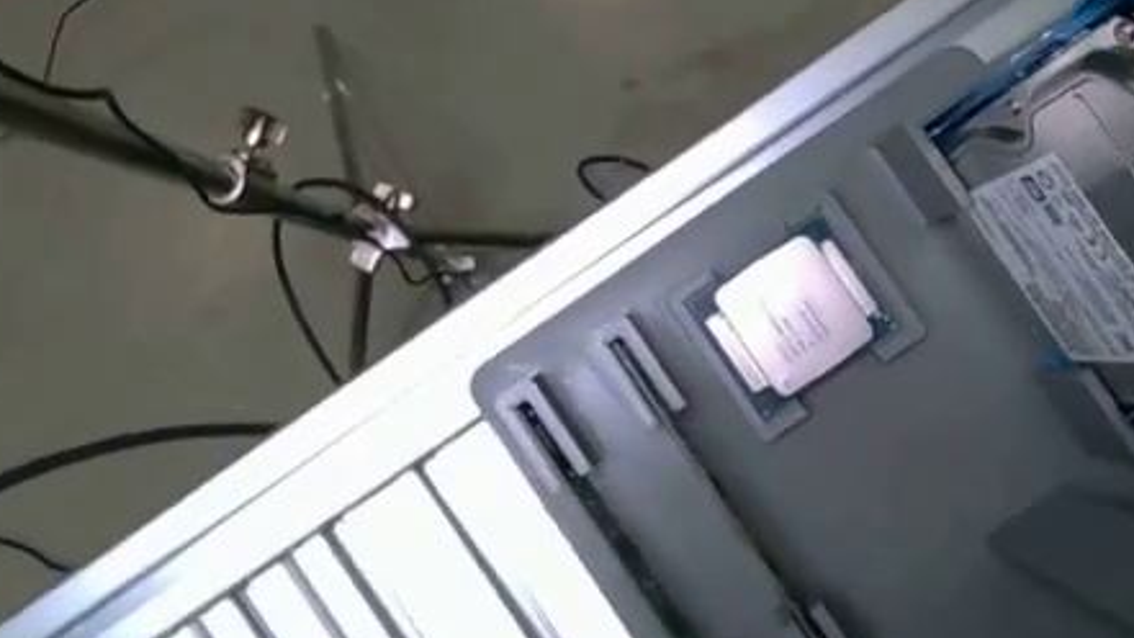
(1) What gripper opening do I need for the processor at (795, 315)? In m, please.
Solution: 0.049 m.
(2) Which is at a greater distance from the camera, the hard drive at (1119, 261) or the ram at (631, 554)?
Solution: The ram.
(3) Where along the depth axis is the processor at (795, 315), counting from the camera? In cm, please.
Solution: 32.8 cm.
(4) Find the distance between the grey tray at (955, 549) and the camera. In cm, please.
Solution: 33.7 cm.
